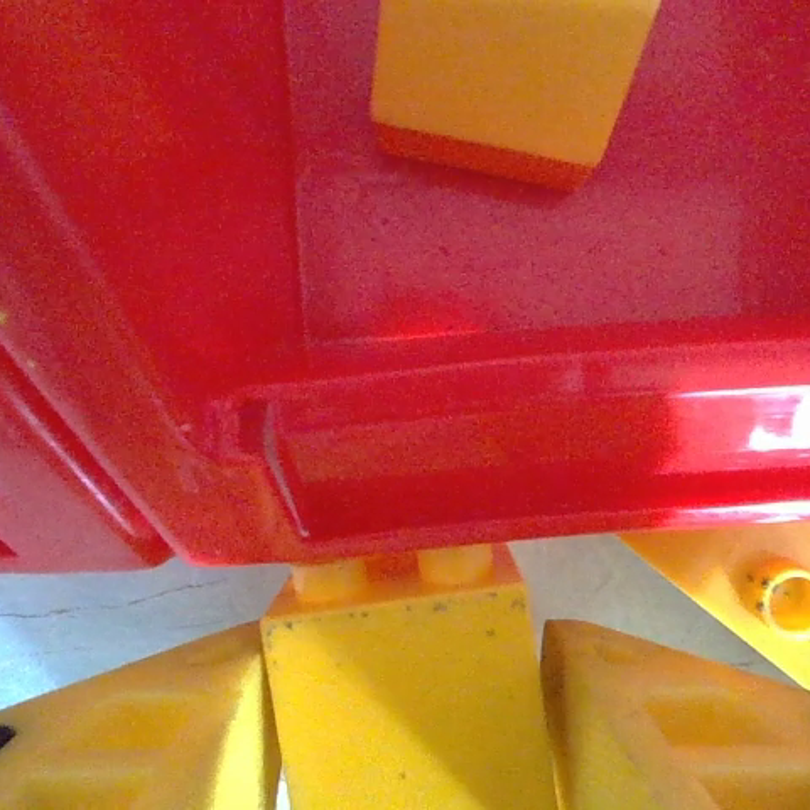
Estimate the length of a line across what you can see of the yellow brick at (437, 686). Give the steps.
Real size ~ 3.1 cm
Endpoints: (274, 707), (538, 674)
Size in pixels = sqrt((538 - 274)**2 + (707 - 674)**2) = 266 px
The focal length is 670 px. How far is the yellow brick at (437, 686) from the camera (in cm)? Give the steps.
Distance from the camera = focal length * real size / size in pixels = 670 * 3.1 / 266 = 7.8 cm
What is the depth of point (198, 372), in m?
0.061
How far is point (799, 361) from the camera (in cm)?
6.2
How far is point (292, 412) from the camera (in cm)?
6.1
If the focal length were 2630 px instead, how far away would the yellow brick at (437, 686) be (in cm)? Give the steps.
Distance from the camera = focal length * real size / size in pixels = 2630 * 3.1 / 266 = 30.7 cm
